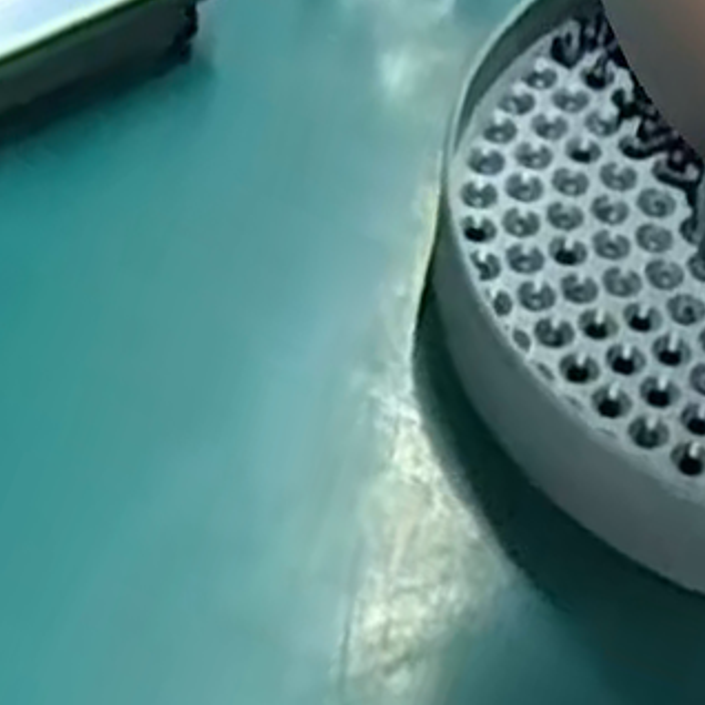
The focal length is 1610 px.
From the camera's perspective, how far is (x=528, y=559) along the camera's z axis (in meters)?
0.221

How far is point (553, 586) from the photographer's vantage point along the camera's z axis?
0.717 ft

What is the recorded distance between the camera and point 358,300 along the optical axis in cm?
24.2

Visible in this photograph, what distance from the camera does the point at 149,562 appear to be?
0.221m

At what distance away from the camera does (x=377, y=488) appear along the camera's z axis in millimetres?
227

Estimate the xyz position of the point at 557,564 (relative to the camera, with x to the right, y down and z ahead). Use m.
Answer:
(0.028, 0.029, 0.220)

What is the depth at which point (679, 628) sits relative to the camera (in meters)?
0.216

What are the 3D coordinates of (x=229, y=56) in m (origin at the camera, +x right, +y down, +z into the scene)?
(-0.021, -0.050, 0.279)

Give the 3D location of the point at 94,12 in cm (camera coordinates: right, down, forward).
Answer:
(-4.0, -5.2, 25.2)

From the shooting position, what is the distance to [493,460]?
0.227m

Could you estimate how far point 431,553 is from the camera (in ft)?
0.731

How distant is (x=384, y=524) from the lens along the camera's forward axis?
0.225 m
